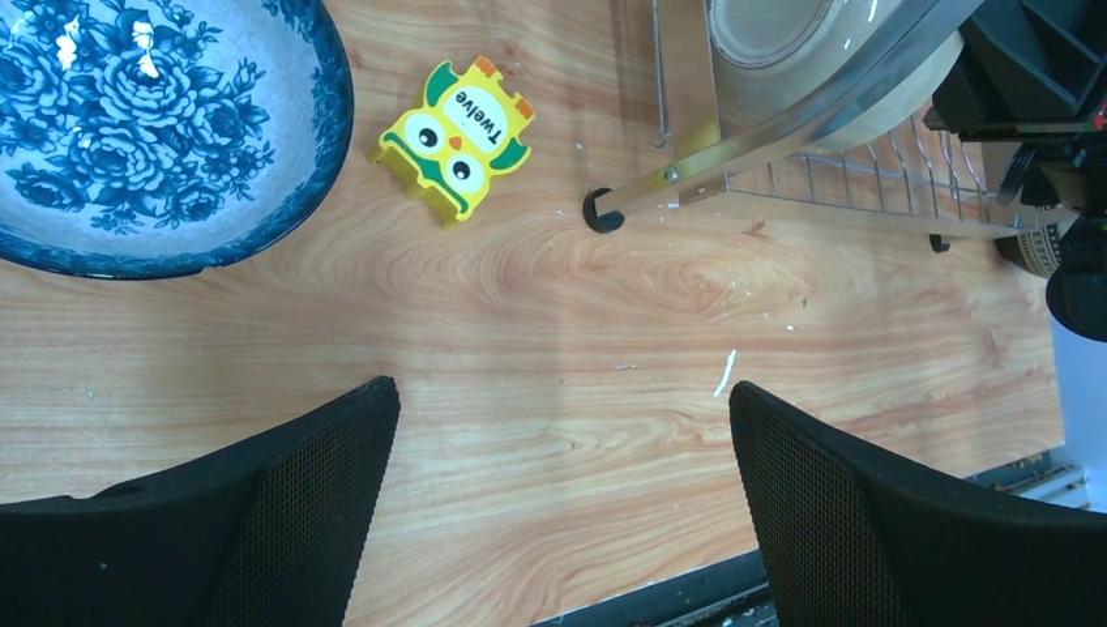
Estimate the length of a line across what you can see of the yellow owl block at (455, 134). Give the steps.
Physical size ≈ 4.6 cm
Edge pixels: (417, 98), (498, 176)
Apparent size = sqrt((498 - 417)^2 + (176 - 98)^2) = 112 px
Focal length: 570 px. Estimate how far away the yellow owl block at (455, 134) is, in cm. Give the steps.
Distance = focal length * physical size / apparent size = 570 * 4.6 / 112 = 23.4 cm
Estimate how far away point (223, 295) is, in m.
0.206
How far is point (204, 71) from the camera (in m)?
0.196
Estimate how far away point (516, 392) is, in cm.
26.8
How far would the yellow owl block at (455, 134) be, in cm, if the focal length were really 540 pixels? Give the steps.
Distance = focal length * physical size / apparent size = 540 * 4.6 / 112 = 22.2 cm
